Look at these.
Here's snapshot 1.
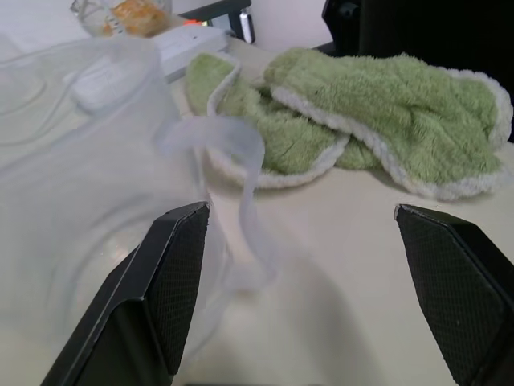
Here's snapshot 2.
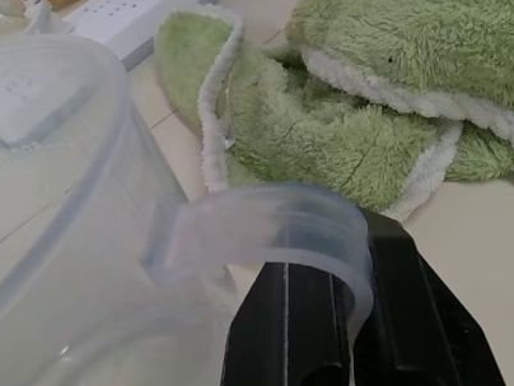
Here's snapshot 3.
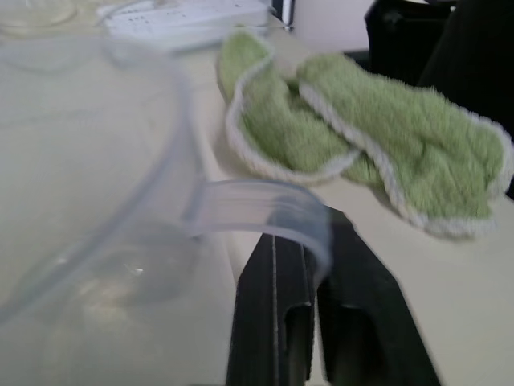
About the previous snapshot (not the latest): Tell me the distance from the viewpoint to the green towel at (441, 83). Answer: Around 16.0 cm
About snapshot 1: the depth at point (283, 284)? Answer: Around 15.2 cm
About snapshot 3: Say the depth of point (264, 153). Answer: Around 21.1 cm
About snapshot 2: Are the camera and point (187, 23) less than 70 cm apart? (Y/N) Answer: Y
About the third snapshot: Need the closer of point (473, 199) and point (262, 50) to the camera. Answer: Point (473, 199)
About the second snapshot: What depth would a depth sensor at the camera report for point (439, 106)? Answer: Around 16.3 cm
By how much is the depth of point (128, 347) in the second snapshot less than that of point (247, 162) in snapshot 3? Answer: 4.2 cm
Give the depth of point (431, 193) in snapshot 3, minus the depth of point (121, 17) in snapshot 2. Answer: -17.0 cm
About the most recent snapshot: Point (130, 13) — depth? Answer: Around 36.0 cm
